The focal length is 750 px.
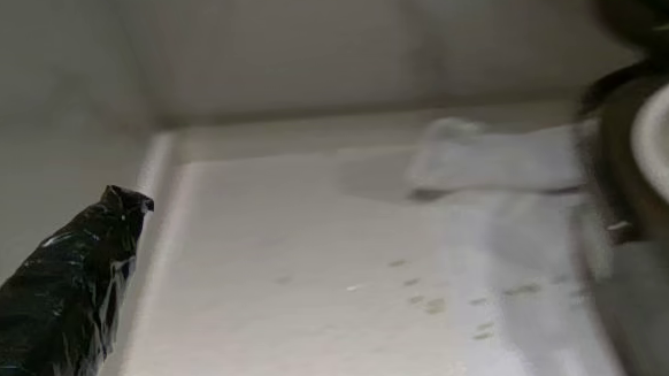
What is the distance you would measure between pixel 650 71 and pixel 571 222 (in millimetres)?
157

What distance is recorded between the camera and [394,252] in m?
0.676

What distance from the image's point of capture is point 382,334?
594mm

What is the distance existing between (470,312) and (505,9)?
0.315m

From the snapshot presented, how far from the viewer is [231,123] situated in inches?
32.58

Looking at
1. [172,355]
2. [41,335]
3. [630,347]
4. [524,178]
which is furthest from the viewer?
[524,178]

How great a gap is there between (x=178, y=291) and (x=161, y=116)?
0.243 m

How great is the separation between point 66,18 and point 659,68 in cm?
45.2

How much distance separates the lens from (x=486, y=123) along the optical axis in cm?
78.6

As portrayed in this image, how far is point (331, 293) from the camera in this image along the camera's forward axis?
2.093ft

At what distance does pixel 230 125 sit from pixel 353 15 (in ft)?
0.582

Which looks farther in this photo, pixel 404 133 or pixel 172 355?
pixel 404 133

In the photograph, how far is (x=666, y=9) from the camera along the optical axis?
1.757 feet

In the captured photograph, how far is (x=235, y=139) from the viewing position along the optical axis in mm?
821

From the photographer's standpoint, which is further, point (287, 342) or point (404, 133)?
point (404, 133)

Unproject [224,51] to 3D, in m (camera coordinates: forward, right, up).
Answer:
(0.786, -0.111, 0.136)

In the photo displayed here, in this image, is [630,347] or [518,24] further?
[518,24]

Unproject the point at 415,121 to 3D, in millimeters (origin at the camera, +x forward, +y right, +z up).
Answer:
(807, 85, 68)

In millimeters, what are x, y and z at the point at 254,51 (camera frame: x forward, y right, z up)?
(785, -81, 136)

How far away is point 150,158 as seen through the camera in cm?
77.1

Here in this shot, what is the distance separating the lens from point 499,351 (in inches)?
22.24

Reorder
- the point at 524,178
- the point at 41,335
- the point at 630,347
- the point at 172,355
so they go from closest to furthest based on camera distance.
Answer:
the point at 41,335, the point at 630,347, the point at 172,355, the point at 524,178

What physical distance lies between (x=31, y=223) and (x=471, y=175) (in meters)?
0.403
